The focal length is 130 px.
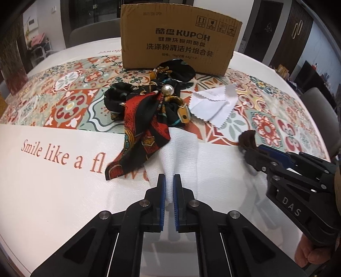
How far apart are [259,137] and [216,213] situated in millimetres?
171

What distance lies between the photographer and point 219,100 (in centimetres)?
20.4

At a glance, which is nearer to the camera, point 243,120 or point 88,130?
point 88,130

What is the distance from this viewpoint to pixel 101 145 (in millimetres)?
147

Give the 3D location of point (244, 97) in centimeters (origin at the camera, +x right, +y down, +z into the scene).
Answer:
(16.4, -10.3, 23.7)

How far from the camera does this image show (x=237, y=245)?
4.4 cm

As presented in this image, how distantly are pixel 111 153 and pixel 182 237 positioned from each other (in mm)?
120

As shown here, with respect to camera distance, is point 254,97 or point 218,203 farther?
point 254,97

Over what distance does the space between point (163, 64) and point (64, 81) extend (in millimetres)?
267

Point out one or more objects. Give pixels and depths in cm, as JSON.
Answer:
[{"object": "white towel", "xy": [183, 153], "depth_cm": 14.1}, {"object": "cardboard box", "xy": [179, 40], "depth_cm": 18.9}, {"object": "dark patterned scarf", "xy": [138, 111], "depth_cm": 10.8}]

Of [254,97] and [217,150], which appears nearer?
[217,150]

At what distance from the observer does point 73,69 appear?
0.836ft

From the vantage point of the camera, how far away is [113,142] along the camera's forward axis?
0.151 m

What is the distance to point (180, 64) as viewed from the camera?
0.173 metres

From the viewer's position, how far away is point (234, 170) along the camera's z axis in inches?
5.82

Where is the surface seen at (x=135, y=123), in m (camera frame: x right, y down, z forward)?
(-0.028, -0.018, 0.107)

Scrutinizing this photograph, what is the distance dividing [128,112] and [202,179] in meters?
0.102

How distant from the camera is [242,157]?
158mm
